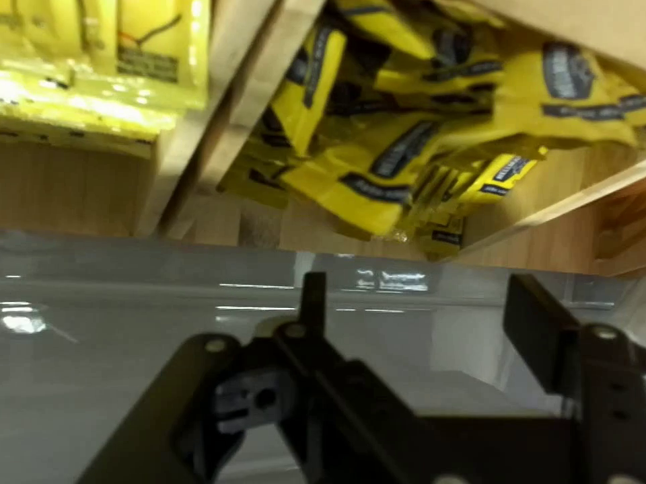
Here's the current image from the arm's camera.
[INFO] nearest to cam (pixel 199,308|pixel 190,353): Pixel 190,353
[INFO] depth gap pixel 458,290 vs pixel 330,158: 9.1 inches
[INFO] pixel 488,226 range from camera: 10.6 inches
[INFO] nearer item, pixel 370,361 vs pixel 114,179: Pixel 114,179
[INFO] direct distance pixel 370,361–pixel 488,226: 4.8 inches
